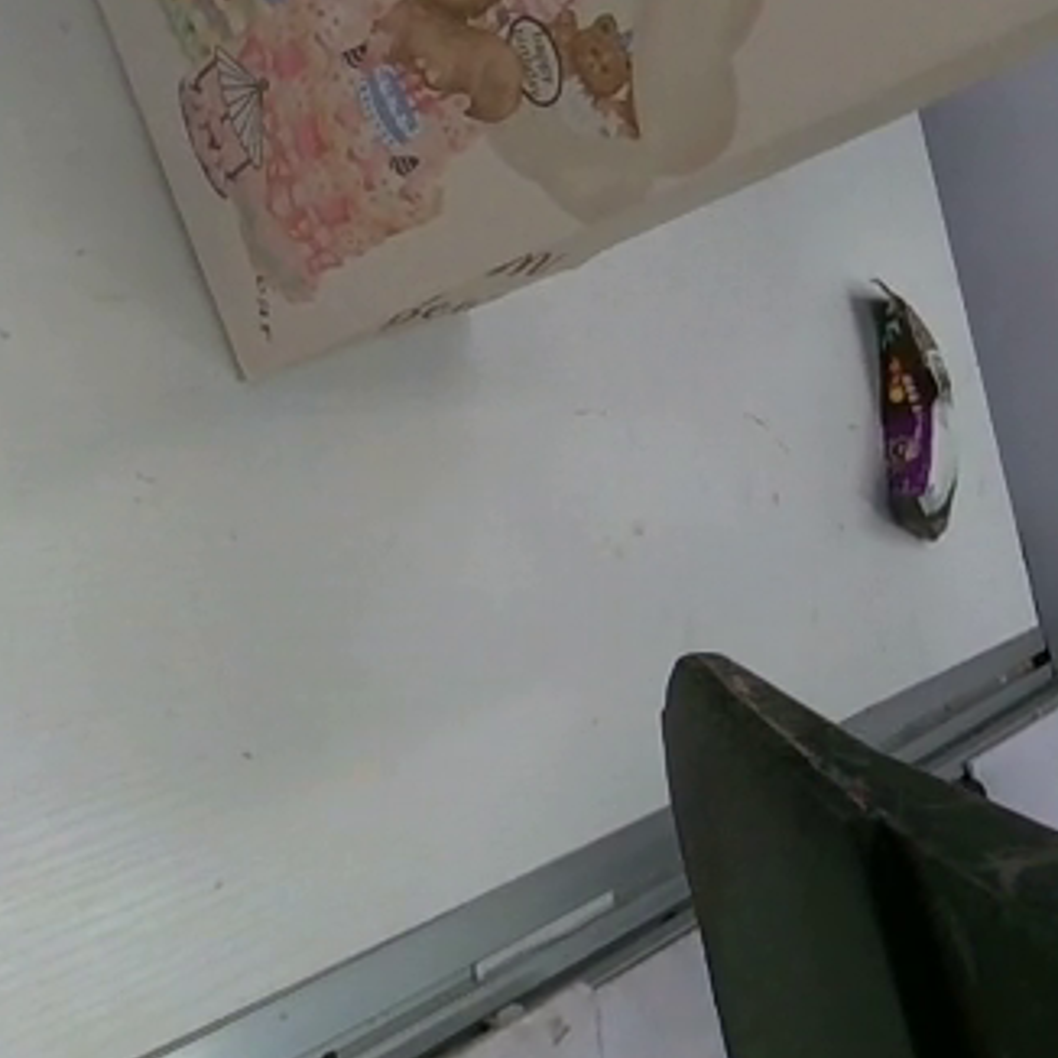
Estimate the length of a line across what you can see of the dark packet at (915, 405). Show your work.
True size ≈ 11.7 cm
Endpoints: (907, 304), (926, 540)
Size in pixels = √((926 − 907)² + (540 − 304)²) = 237 px
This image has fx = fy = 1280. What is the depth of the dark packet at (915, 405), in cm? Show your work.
Distance = focal length × true size / size in pixels = 1280 × 11.7 / 237 = 63.2 cm
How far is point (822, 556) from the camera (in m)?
0.59
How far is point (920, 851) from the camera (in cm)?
8.5
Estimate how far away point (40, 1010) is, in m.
0.33
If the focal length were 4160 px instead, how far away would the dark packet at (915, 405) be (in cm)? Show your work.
Distance = focal length × true size / size in pixels = 4160 × 11.7 / 237 = 205.4 cm
